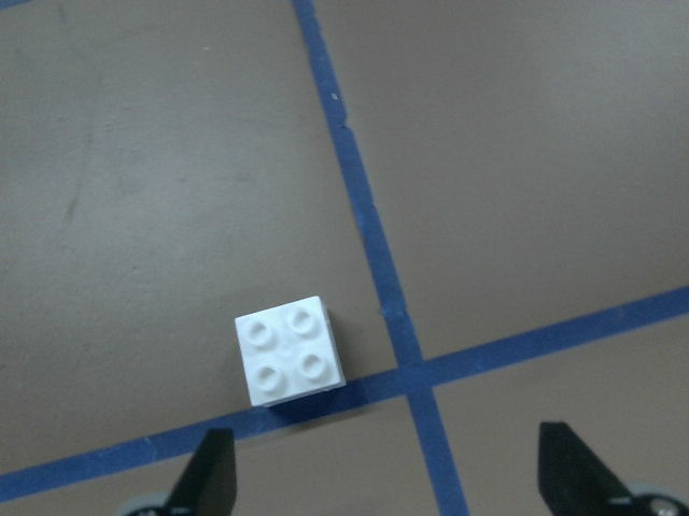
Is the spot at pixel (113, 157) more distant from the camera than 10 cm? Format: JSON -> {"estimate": true}
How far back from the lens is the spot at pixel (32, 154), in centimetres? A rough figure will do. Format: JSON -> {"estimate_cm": 23}
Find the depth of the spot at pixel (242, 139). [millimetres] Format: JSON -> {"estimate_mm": 226}
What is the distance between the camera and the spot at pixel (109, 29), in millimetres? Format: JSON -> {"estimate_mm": 251}
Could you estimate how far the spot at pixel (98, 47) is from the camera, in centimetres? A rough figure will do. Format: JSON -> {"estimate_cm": 25}
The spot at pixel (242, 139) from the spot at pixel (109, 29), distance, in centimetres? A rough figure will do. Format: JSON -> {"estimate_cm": 10}
